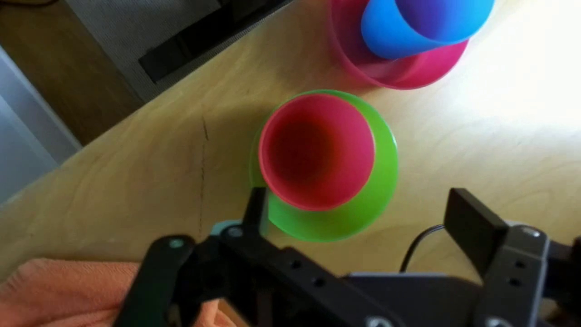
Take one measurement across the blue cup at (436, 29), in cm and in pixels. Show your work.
Physical size ≈ 9.4 cm
Edges: (361, 29), (479, 29)
Size in the image = 479 − 361 = 118 px
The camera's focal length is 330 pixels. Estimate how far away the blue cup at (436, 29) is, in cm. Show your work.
Depth = focal length × physical size / size in the image = 330 × 9.4 / 118 = 26.3 cm
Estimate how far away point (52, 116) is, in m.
0.96
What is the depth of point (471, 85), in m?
0.32
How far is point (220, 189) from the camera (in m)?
0.29
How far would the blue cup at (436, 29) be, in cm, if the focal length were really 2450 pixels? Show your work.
Depth = focal length × physical size / size in the image = 2450 × 9.4 / 118 = 195.2 cm
